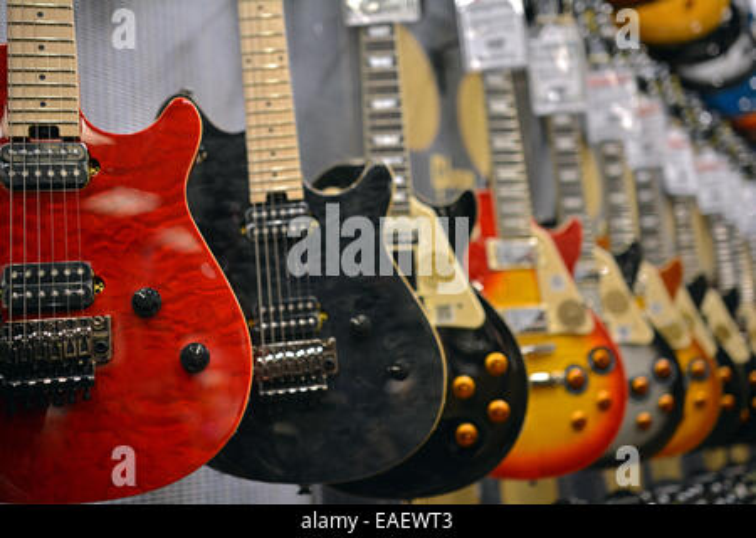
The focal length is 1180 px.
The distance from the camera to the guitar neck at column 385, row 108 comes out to 1.97m.
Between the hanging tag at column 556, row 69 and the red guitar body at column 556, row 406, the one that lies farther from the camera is the hanging tag.
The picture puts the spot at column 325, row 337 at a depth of 1.59m.
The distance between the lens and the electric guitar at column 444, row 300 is 1.76m.
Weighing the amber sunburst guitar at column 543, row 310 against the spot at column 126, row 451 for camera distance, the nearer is the spot at column 126, row 451.
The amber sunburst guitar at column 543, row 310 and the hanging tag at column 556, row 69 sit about 0.54m from each other.
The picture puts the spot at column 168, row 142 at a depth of 1.54m.
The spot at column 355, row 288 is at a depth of 1.61m.
